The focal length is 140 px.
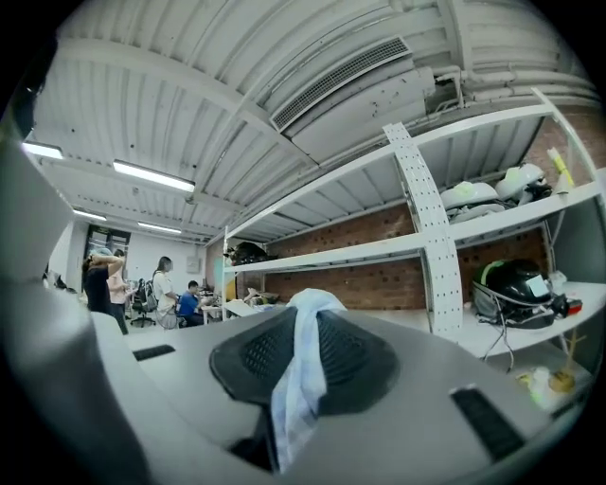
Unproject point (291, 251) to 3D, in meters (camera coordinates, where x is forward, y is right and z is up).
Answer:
(1.813, -0.208, -0.152)

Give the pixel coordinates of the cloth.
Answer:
[300,379]

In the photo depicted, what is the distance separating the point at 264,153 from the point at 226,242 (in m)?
1.29

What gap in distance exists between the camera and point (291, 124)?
3.673 feet

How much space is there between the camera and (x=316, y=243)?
1562 mm

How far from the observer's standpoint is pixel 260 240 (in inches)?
78.92

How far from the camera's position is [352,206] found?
1140mm

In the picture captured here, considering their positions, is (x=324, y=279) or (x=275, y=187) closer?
(x=324, y=279)

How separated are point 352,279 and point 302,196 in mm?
857

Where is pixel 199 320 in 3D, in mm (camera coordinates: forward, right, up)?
(2138, -2071, -1554)

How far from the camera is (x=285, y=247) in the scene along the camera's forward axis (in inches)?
74.60

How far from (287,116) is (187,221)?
4.35 m

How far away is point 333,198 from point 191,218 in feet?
14.25

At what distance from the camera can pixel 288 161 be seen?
1903 millimetres

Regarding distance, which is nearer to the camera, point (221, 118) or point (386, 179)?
point (386, 179)

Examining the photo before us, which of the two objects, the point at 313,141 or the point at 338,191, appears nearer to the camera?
the point at 338,191

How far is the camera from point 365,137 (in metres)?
1.18

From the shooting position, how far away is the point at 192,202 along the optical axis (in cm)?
197.3
